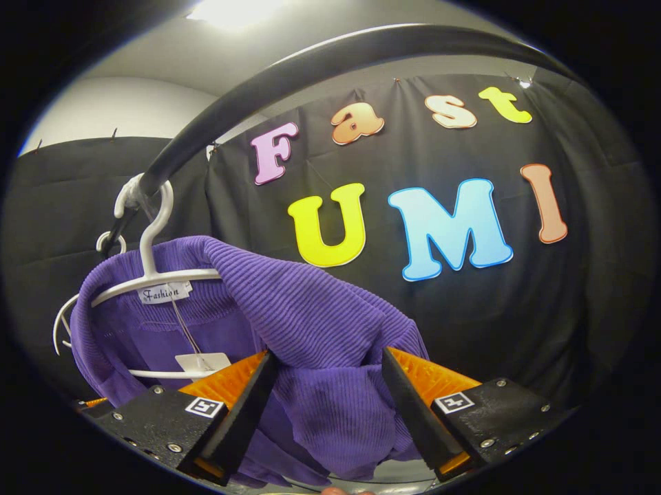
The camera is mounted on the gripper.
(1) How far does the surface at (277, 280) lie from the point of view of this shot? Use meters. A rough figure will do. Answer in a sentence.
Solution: The range from the camera to the surface at (277, 280) is 0.14 m.
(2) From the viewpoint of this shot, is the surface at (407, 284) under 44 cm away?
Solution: no
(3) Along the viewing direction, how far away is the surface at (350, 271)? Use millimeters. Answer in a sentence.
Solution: Seen from the camera, the surface at (350, 271) lies at a depth of 746 mm.
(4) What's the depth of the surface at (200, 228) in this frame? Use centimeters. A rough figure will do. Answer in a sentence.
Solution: Measured from the camera, the surface at (200, 228) is 106 cm away.
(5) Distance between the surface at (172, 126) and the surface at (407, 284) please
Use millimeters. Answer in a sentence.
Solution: The surface at (407, 284) lies at a distance from the surface at (172, 126) of about 2131 mm.
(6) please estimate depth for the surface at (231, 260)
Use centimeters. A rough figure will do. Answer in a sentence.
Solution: The surface at (231, 260) appears at a camera distance of 13 cm.
